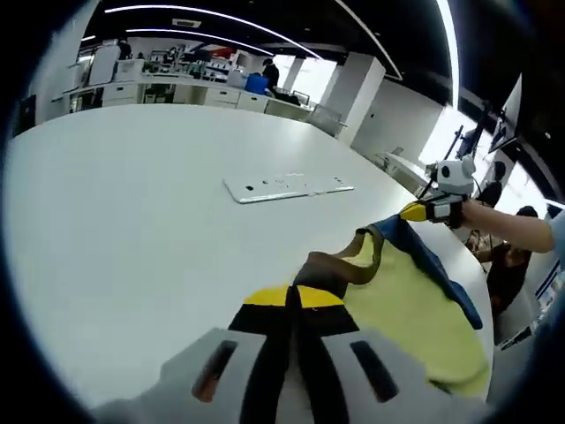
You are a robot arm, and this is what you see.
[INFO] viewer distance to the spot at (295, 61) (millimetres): 5067
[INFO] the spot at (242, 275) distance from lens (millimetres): 147
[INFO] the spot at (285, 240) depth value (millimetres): 201
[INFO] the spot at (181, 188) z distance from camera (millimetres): 201
